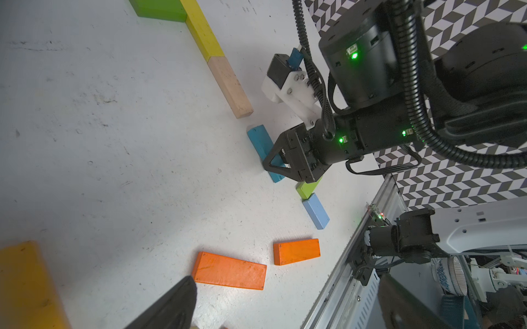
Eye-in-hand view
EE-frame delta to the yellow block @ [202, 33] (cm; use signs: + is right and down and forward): -11.4, -14.1, +27.6
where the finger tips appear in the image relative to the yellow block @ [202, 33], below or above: below
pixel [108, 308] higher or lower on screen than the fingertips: lower
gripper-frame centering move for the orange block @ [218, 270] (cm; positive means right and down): -6.8, +9.8
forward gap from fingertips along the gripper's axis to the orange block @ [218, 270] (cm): 8.0
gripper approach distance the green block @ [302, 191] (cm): 22.5
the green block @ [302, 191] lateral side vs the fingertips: right
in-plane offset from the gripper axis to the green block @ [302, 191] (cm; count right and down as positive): +4.6, +8.8
